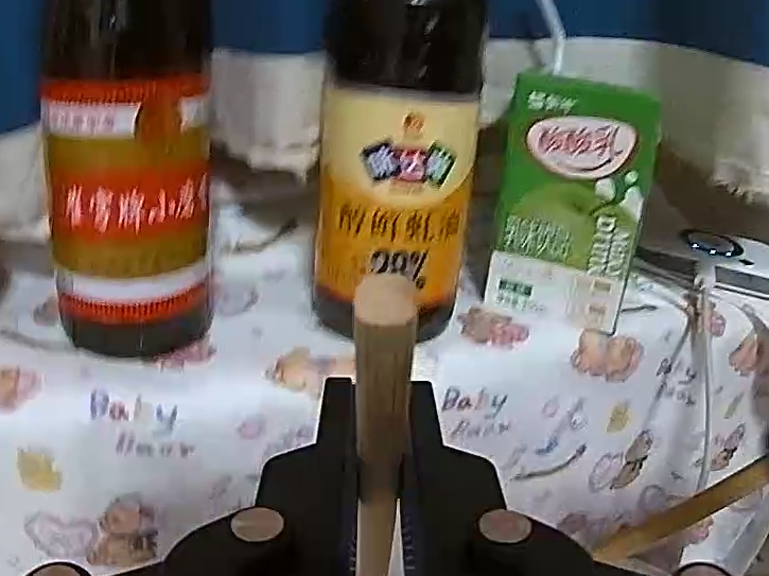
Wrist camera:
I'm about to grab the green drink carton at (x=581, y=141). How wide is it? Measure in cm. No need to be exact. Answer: 6cm
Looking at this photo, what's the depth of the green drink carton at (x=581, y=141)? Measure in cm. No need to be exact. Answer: 26cm
